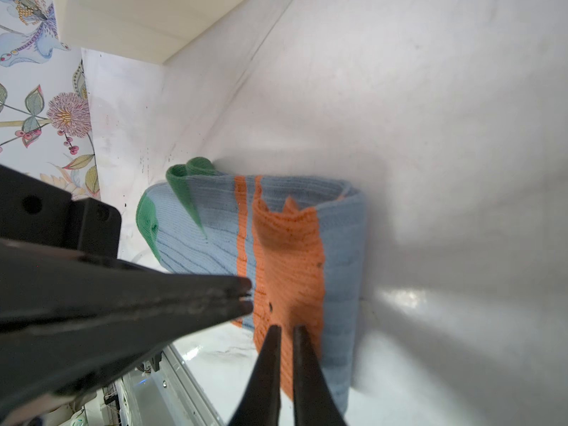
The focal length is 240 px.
From the camera's viewpoint, the farther of pixel column 299, row 59 and pixel column 440, row 272 is pixel column 299, row 59.
Pixel column 246, row 351 sits 18.2 centimeters from the camera.
Between pixel column 398, row 220 and pixel column 460, row 53, the nearer to the camera turns out to be pixel column 460, row 53.
The camera's distance to pixel column 402, row 159 comes out to 8.1 centimeters.
The picture puts pixel column 380, row 210 at a depth of 9.1 centimeters.
